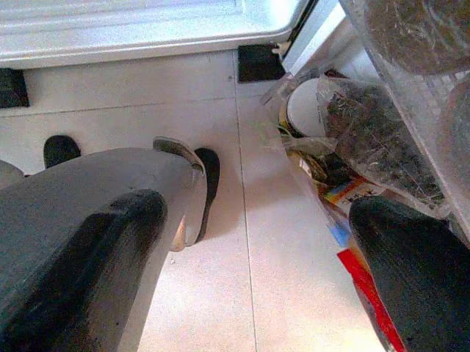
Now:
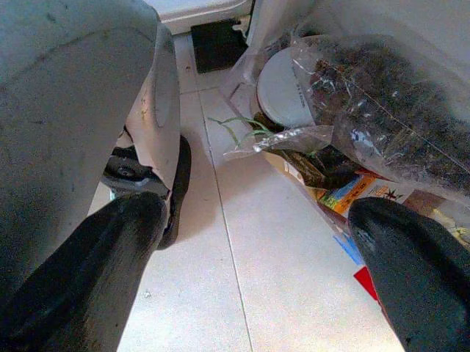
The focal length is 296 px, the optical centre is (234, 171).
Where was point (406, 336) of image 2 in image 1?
on the gripper
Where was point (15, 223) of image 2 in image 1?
on the gripper
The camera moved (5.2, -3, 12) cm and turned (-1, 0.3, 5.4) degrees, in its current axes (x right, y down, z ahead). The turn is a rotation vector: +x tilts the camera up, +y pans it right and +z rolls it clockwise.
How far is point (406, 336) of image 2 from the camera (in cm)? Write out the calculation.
Match in image 1: it moves with the camera, so can't triangulate
Depth ≈ 7.7 cm
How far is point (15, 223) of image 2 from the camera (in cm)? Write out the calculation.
Match in image 1: it moves with the camera, so can't triangulate
Depth ≈ 7.7 cm
